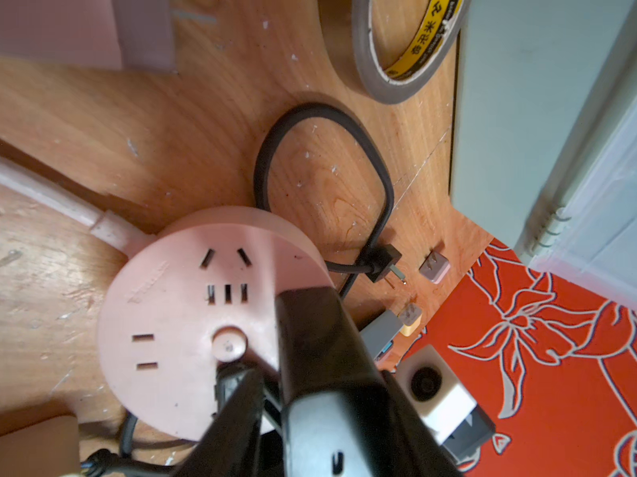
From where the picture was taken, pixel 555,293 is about 665 millimetres away.
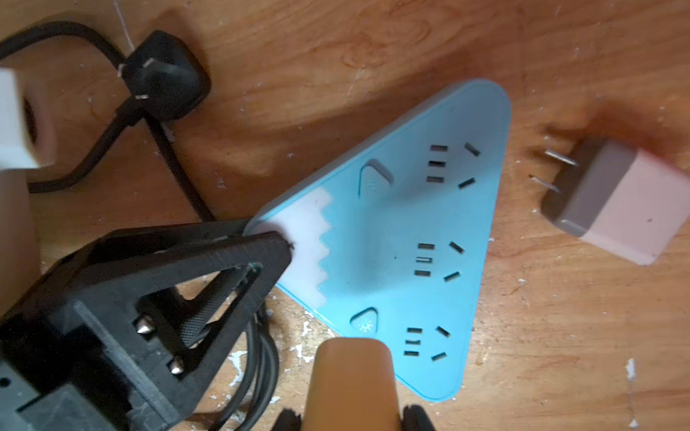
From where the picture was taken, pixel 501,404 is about 204 millimetres away.
